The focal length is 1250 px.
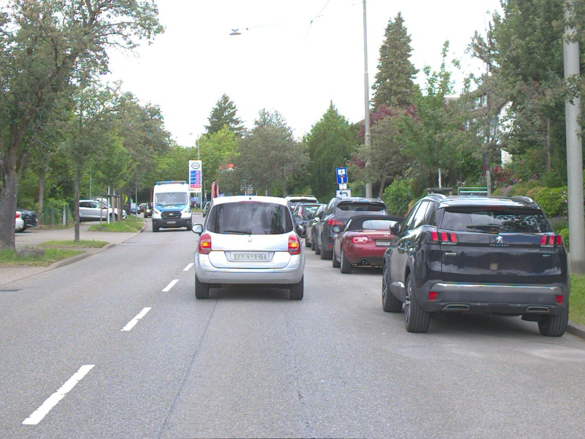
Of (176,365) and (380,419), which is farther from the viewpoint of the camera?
(176,365)

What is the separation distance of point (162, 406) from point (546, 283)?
610 cm

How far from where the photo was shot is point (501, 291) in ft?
45.5

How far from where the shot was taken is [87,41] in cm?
2931

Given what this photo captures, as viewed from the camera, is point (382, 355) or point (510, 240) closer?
point (382, 355)

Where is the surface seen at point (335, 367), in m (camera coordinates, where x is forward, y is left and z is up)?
(11.51, -0.39, -1.35)

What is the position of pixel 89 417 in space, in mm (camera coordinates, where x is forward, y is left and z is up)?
(8845, 1438, -1395)

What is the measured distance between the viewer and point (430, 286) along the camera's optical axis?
46.1 feet

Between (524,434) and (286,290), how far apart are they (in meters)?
10.5

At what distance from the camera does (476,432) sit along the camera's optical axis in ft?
27.6

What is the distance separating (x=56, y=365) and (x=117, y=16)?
23909mm

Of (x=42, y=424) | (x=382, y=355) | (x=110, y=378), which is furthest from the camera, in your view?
(x=382, y=355)

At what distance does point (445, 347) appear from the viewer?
1348 cm

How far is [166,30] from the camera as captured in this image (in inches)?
1334

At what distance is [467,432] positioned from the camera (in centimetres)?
841

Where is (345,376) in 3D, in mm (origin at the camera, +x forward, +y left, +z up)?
(10946, -461, -1365)

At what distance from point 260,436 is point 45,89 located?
2409 cm

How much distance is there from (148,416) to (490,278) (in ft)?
19.9

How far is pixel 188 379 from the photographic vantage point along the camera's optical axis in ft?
34.6

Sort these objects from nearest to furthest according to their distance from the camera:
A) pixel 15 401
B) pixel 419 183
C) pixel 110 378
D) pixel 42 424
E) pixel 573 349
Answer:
pixel 42 424 < pixel 15 401 < pixel 110 378 < pixel 573 349 < pixel 419 183

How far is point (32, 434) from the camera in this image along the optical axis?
824 centimetres

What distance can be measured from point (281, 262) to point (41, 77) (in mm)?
15331

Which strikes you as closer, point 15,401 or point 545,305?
point 15,401
